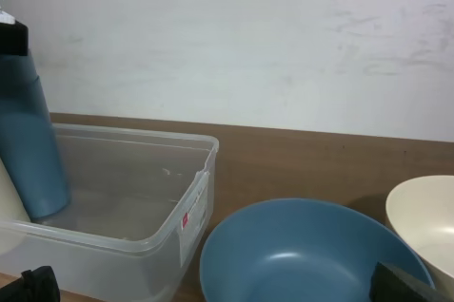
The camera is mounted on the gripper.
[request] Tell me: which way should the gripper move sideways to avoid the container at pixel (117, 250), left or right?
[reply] Right.
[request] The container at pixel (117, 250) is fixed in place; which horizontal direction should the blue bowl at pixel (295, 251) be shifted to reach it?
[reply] Left.
